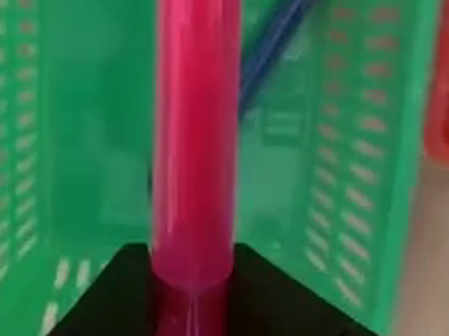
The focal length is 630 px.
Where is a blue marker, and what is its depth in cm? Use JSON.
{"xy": [280, 28], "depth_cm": 19.5}
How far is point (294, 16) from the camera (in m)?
0.195
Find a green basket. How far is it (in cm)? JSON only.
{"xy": [0, 105], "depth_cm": 17.6}
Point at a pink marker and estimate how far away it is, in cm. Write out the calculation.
Pixel: (191, 164)
Edges: (153, 182), (235, 184)
Apparent size = sqrt((235 - 153)^2 + (184 - 182)^2) = 82 px
True size ≈ 1.2 cm
Distance from the camera = focal length * true size / apparent size = 630 * 1.2 / 82 = 9.2 cm
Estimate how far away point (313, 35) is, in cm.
19.9
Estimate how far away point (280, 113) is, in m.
0.205
